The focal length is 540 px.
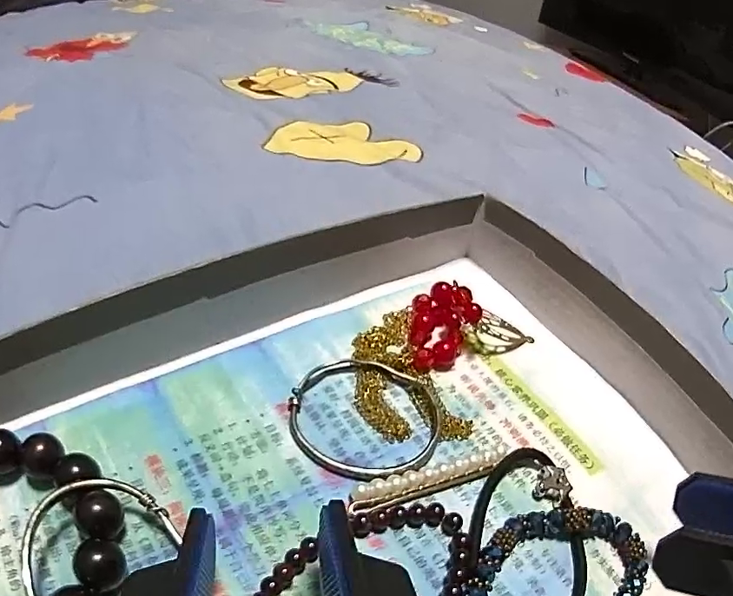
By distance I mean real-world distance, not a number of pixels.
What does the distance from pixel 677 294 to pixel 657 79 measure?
1.32 m

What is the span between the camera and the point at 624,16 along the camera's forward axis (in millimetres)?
1264

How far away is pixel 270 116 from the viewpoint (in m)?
0.36

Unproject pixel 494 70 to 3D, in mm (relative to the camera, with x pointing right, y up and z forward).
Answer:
(164, 280, 603)

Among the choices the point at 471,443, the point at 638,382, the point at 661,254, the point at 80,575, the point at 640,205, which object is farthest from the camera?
the point at 640,205

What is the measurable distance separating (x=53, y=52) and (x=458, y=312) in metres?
0.55

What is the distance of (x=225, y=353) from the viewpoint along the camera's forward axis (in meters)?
0.18

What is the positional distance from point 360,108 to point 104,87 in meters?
0.22

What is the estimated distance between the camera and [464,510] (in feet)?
0.50

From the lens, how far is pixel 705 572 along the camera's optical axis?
10.3 cm

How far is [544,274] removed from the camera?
0.22 meters

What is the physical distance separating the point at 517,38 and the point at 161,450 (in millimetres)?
922

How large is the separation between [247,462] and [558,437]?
0.358ft

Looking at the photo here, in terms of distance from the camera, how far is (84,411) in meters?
0.15

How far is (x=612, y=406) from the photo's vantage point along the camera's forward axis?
0.20 metres

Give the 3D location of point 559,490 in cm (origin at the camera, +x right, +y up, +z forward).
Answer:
(6.6, -5.9, 16.0)

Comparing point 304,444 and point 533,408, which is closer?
point 304,444

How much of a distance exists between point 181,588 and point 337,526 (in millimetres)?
36

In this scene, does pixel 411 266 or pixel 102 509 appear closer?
pixel 102 509

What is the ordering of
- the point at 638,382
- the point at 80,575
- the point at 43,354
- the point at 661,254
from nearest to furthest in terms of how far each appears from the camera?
the point at 80,575 < the point at 43,354 < the point at 638,382 < the point at 661,254

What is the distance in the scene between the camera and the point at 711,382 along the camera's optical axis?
0.553 feet

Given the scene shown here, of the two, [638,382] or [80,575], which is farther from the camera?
[638,382]

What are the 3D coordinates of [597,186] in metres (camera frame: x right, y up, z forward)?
(0.177, 0.089, 0.377)
